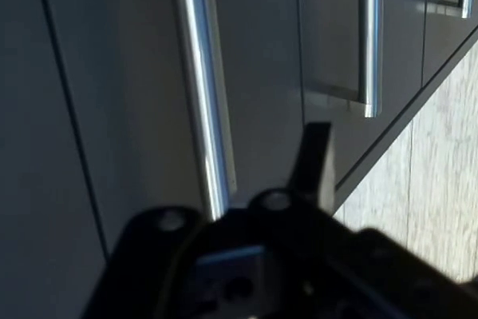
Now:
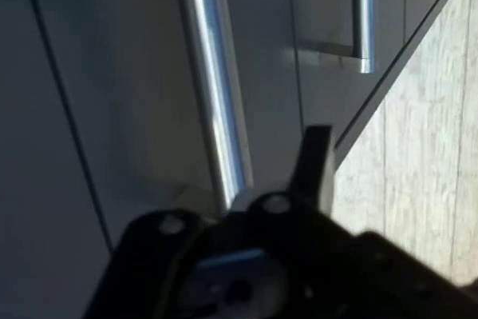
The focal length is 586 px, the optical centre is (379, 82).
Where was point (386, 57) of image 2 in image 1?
[402, 99]
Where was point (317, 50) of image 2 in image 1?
[325, 93]
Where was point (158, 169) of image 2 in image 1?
[160, 198]
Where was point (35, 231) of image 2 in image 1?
[44, 246]
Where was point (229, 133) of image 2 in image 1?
[220, 171]
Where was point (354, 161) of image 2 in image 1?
[379, 194]
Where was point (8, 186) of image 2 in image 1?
[23, 207]
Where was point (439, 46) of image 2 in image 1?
[467, 87]
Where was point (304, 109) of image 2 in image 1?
hidden
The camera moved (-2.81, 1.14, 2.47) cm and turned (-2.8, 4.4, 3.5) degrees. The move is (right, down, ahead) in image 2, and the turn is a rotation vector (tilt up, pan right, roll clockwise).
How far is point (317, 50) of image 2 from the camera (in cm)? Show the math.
Match in image 1: (325, 93)
Lens distortion: small
Without the rotation = (325, 93) rotated by (2.8, -4.4, -3.5) degrees = (279, 69)
Disparity in x = 279 − 317 = -38 px
Pixels from centre = 279 − 379 = -100 px
Depth = (focal length × move right − pixels from centre × move ahead) / disparity = (586 × (-2.81) − (-100) × 2.47) / (-38) = (-1646.66 − (-247)) / (-38) = -1399.66 / (-38) = 36.8 cm
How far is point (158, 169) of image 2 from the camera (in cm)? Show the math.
Match in image 1: (160, 198)
Lens distortion: small
Without the rotation = (160, 198) rotated by (2.8, -4.4, -3.5) degrees = (116, 187)
Disparity in x = 116 − 158 = -42 px
Pixels from centre = 116 − 379 = -263 px
Depth = (focal length × move right − pixels from centre × move ahead) / disparity = (586 × (-2.81) − (-263) × 2.47) / (-42) = (-1646.66 − (-649.61)) / (-42) = -997.05 / (-42) = 23.7 cm
